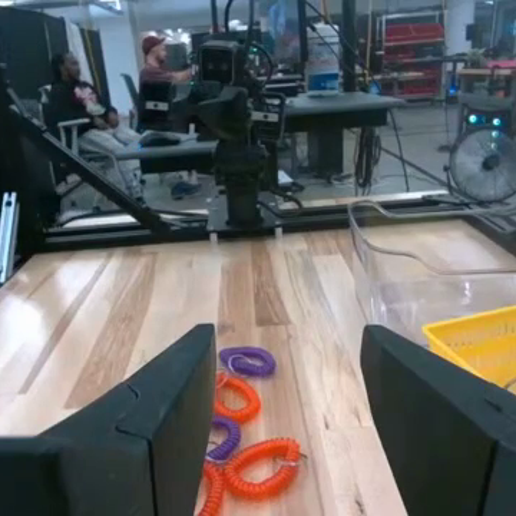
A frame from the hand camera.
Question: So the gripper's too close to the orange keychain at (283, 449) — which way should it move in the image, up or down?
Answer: up

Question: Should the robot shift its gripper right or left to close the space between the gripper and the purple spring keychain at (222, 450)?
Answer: left

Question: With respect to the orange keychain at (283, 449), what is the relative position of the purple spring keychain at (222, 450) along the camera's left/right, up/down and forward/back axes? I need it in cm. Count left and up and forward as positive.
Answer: (4.5, -0.2, 0.1)

